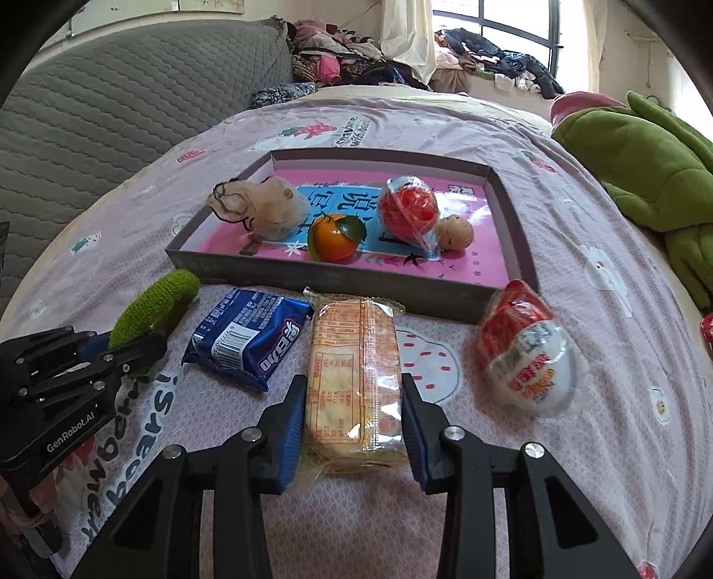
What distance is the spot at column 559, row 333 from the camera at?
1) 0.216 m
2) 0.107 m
2
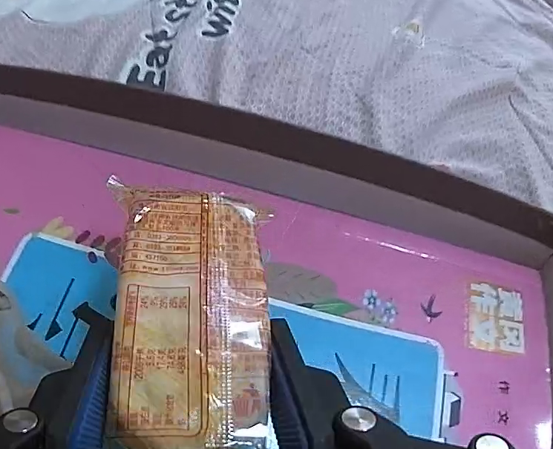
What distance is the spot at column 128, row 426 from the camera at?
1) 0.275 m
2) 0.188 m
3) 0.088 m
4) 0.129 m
3
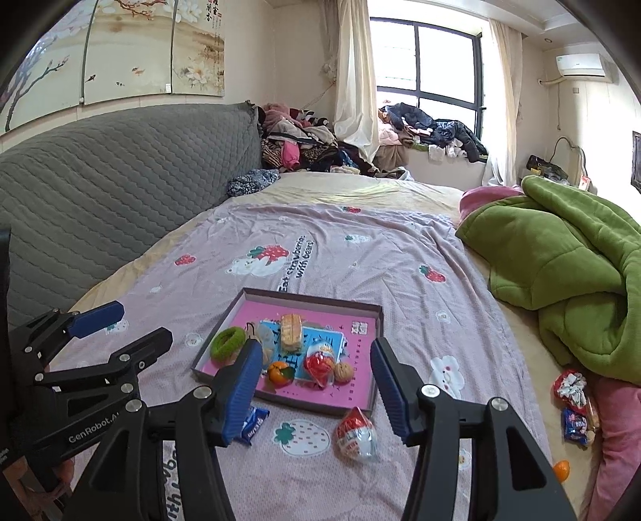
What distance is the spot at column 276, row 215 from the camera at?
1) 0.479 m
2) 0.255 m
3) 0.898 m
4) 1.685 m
3
